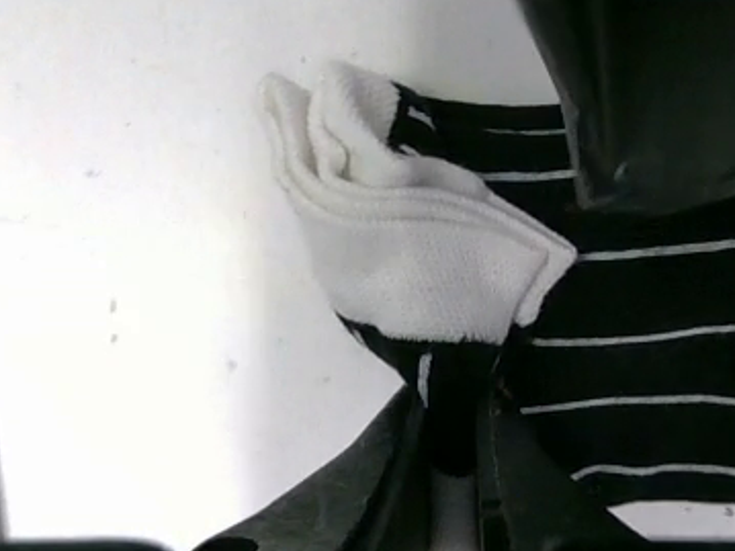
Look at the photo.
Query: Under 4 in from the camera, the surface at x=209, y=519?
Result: no
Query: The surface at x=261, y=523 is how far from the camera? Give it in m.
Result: about 0.086 m
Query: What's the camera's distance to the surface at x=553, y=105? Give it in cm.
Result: about 14.2 cm
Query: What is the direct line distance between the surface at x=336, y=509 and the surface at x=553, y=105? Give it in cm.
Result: about 8.6 cm
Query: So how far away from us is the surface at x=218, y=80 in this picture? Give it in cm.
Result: about 16.0 cm
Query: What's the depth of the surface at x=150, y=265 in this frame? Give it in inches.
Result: about 7.0 in
